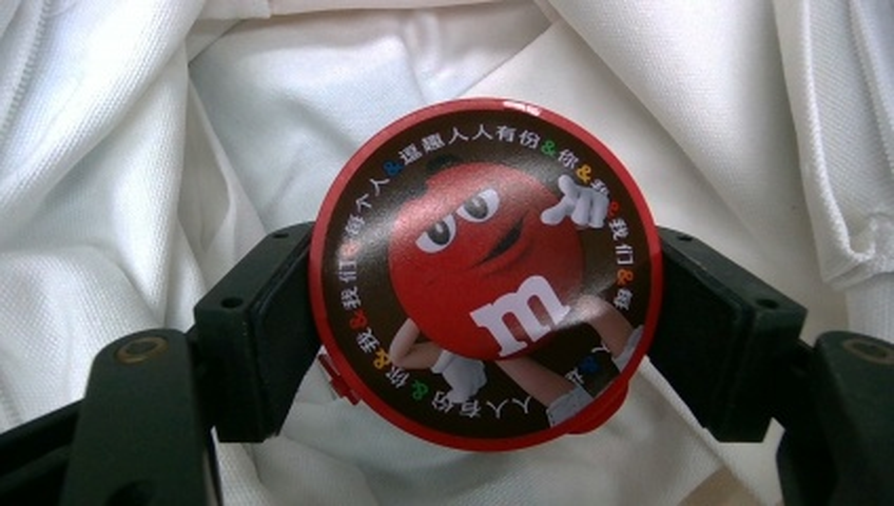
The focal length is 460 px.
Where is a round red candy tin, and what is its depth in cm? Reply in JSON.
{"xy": [486, 254], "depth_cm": 7.6}
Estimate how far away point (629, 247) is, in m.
0.08
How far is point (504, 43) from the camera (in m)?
0.17
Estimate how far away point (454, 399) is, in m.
0.07
